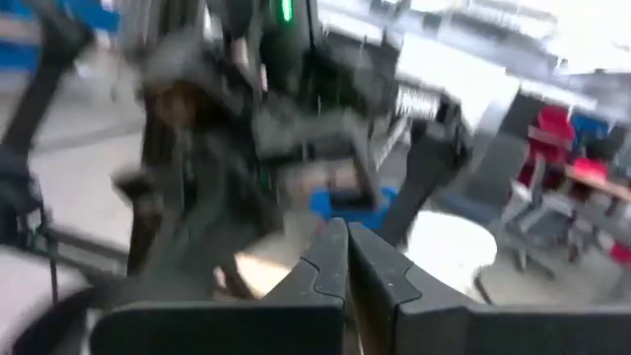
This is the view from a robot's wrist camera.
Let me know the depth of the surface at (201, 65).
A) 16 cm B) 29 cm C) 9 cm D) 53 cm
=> A) 16 cm
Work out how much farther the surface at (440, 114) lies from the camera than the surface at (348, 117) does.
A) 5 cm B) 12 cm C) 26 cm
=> C) 26 cm
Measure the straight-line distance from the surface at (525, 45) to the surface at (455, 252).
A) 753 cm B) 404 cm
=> B) 404 cm
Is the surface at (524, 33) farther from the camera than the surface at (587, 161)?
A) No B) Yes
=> B) Yes
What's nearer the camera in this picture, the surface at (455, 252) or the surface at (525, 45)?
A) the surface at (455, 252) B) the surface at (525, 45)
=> A) the surface at (455, 252)
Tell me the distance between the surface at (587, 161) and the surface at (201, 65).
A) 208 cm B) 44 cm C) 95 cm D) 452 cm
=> D) 452 cm
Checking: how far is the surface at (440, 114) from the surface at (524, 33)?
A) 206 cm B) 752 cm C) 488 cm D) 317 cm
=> C) 488 cm
